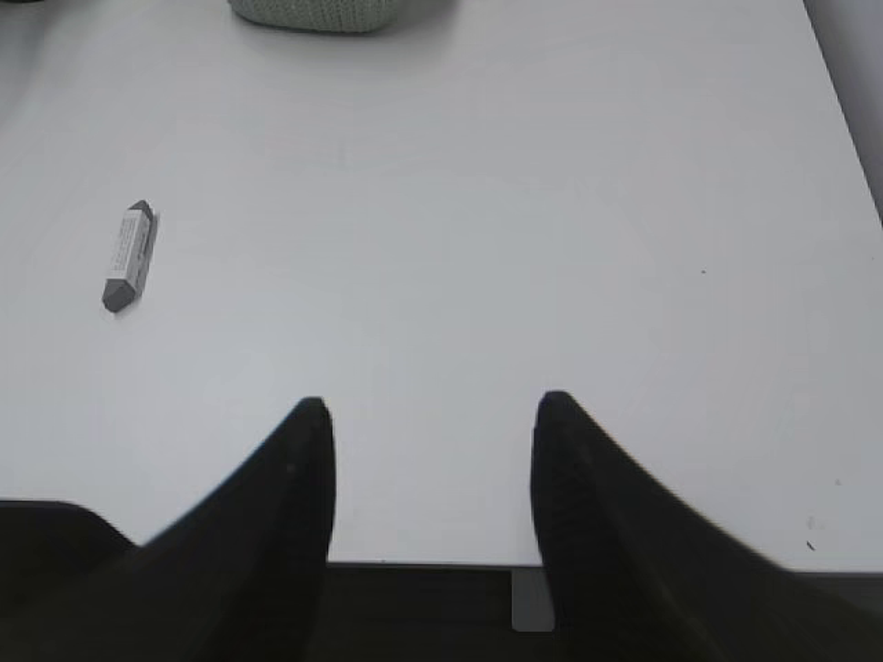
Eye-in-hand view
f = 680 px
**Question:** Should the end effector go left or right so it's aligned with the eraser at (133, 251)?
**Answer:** Left.

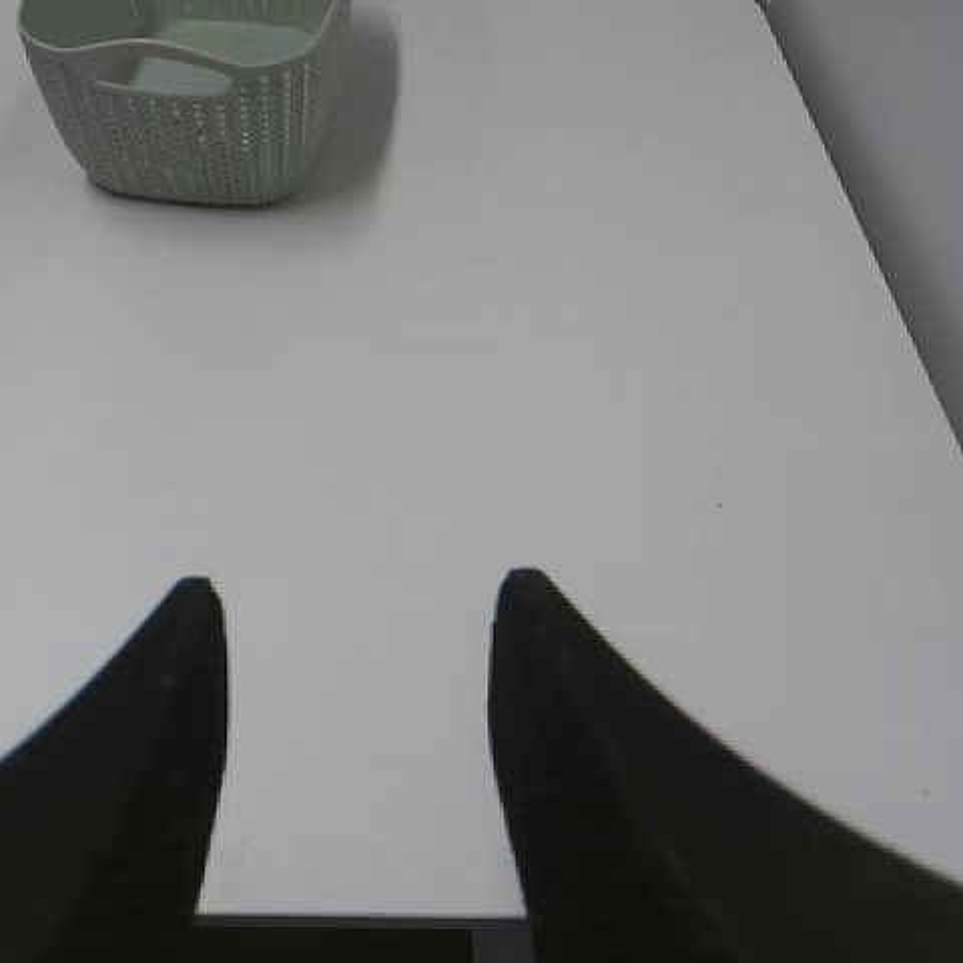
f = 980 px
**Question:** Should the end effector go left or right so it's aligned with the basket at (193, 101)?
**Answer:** Left.

